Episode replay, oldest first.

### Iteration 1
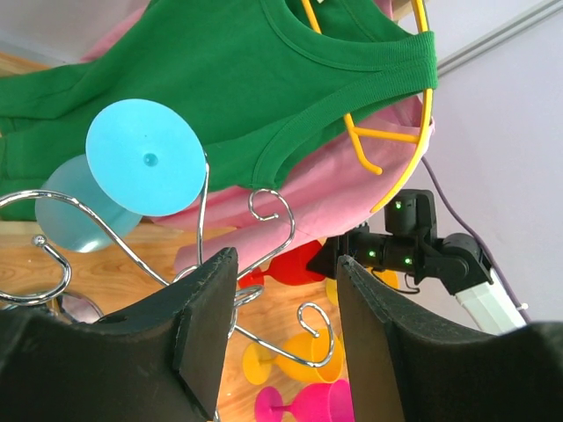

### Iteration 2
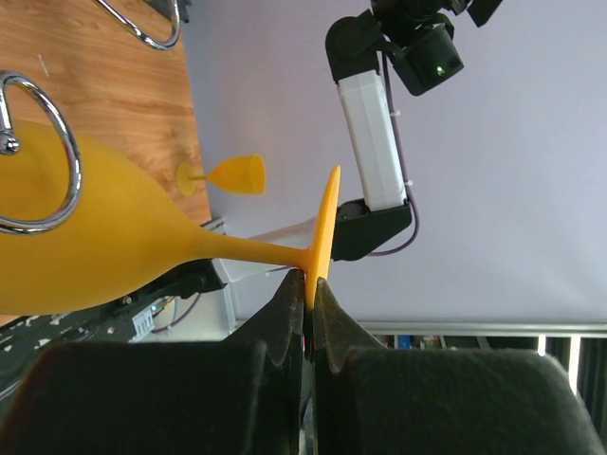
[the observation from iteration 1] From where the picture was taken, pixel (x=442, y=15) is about 711 mm away.
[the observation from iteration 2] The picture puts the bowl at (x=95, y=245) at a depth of 126 mm.
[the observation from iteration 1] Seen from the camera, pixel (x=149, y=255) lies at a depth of 554 mm.
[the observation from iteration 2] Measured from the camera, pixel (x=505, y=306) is 848 mm away.
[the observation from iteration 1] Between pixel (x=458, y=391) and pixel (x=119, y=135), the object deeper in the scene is pixel (x=119, y=135).
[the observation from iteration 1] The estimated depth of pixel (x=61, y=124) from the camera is 474 mm.
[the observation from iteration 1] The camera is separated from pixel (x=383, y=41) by 293 mm.
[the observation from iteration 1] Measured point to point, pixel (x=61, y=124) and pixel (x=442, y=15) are 742 mm apart.
